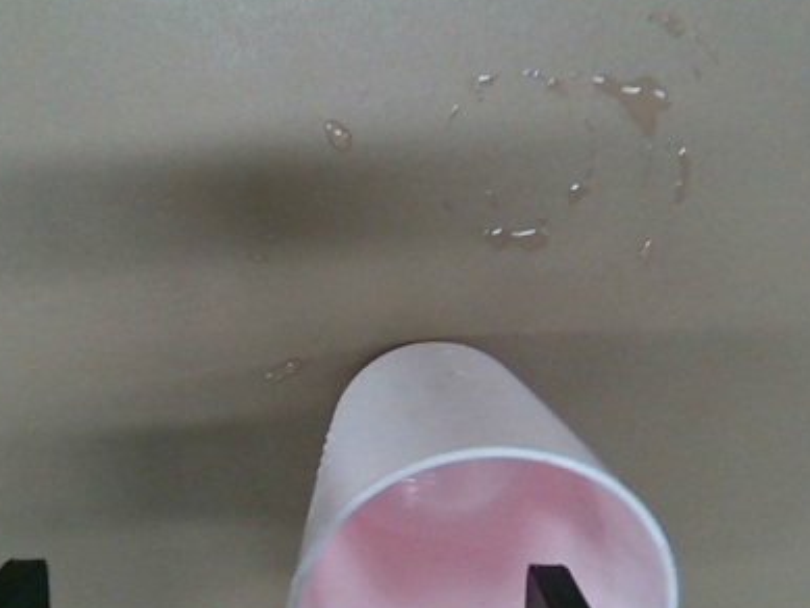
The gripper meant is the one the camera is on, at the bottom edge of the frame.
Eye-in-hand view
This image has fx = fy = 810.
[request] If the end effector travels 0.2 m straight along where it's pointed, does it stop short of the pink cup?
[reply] No.
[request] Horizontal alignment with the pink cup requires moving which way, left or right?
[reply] Right.
